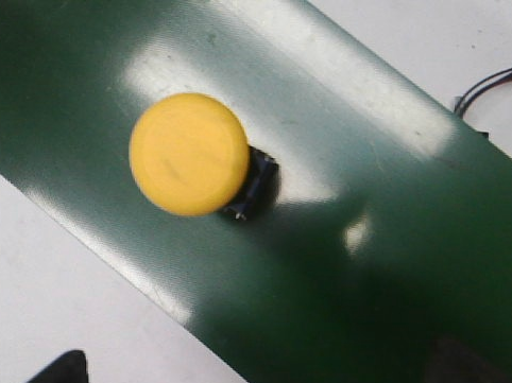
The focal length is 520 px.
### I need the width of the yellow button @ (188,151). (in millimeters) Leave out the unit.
38

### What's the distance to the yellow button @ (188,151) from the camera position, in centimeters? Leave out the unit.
16.2

